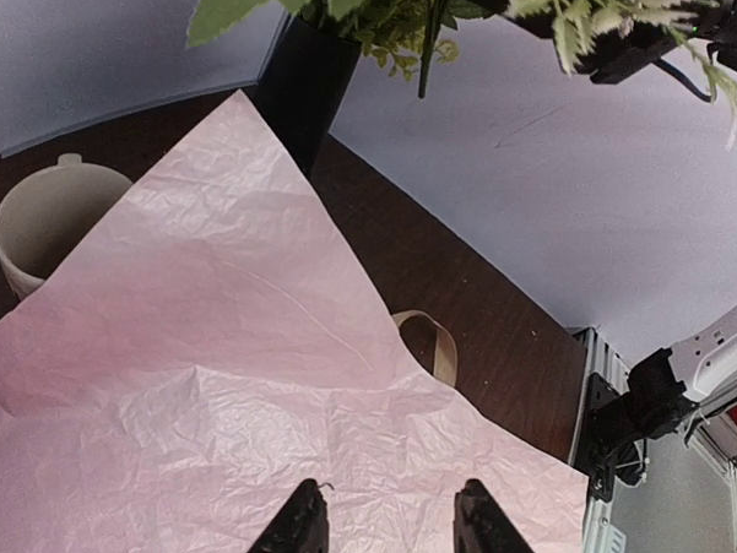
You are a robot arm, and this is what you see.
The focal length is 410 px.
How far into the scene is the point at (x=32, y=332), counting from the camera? 16.9 cm
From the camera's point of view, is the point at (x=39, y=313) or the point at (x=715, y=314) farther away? the point at (x=715, y=314)
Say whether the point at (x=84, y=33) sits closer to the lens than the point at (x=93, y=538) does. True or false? false
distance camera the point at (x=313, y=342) 29.2 cm
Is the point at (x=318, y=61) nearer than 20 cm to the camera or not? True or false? false
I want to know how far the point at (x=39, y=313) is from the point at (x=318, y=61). 28.9 cm
